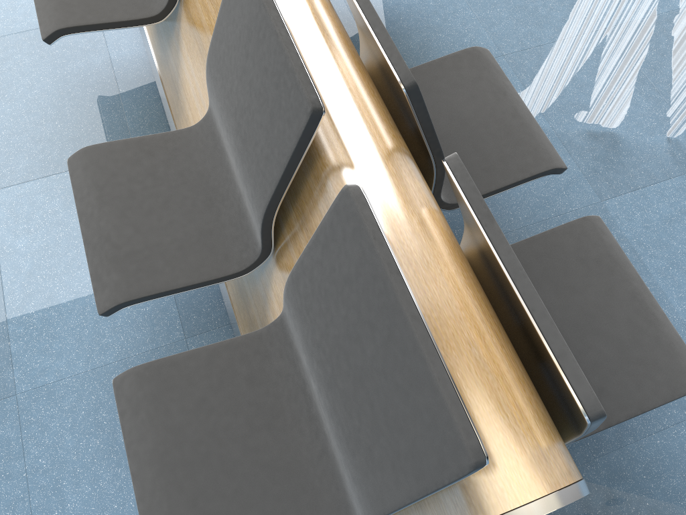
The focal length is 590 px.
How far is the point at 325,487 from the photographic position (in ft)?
4.06

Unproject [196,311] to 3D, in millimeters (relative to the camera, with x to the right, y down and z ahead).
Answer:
(-452, 167, 1836)

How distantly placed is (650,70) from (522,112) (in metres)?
1.03

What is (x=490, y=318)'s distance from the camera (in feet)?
3.38

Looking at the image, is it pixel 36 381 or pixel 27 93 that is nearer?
pixel 36 381

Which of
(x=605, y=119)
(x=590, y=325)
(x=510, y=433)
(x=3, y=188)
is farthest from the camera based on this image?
(x=605, y=119)

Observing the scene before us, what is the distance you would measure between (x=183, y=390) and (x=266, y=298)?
1.09ft

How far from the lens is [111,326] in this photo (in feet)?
5.92

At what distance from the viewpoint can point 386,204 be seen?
111 centimetres

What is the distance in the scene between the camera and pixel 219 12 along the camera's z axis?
139 cm

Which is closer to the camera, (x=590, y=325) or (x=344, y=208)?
(x=344, y=208)

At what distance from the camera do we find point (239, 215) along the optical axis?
152cm

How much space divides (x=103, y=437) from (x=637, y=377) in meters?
1.39

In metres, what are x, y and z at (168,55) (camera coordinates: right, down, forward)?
(-0.61, -0.70, 2.08)

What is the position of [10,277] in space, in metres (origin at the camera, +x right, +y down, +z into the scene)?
(-1.05, 0.06, 1.87)

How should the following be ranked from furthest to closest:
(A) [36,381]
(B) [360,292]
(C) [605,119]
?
(C) [605,119]
(A) [36,381]
(B) [360,292]

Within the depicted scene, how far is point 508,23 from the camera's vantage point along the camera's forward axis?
8.13 feet

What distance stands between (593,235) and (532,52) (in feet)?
3.85

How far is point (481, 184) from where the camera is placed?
1622mm

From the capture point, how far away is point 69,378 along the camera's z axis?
1726 millimetres

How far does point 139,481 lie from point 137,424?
118 mm

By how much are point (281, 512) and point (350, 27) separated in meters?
1.91

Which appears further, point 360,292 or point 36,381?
point 36,381
